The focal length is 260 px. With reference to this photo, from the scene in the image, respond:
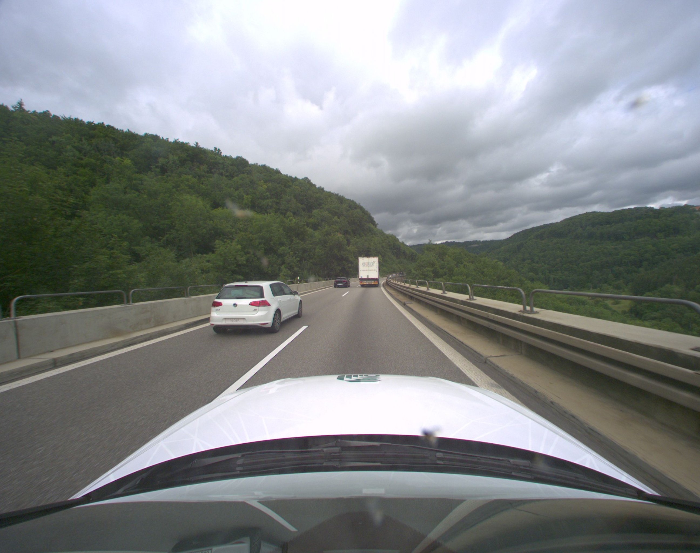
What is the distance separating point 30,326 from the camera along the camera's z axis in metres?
4.86

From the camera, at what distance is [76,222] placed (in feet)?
30.0

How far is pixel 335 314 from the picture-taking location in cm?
1069

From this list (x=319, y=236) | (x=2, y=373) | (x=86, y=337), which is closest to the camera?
(x=2, y=373)

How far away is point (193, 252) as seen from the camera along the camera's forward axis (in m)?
51.1

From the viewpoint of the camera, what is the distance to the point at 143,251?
4378 centimetres

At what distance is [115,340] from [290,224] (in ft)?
208

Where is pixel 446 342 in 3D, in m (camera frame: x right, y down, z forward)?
(2.08, 1.51, 5.92)

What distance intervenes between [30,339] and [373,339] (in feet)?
21.7

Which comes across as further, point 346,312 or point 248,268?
point 248,268

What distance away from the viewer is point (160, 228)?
5074cm

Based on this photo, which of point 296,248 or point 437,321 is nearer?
point 437,321

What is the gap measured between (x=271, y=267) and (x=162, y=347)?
52.3 meters

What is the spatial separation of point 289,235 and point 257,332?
63168 mm

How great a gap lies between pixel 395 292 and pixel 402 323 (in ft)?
43.1

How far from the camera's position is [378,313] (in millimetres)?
10519

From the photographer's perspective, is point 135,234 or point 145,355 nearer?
point 145,355

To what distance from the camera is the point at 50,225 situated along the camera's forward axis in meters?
9.00

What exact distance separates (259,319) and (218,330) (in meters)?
0.86

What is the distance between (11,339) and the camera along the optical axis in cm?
457

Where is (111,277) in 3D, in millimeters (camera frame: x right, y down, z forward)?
(-9103, 78, 9801)

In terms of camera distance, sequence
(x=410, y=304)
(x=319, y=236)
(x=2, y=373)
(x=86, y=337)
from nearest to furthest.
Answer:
(x=2, y=373) → (x=86, y=337) → (x=410, y=304) → (x=319, y=236)

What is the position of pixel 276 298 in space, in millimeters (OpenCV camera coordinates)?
(-2221, 661, 7388)
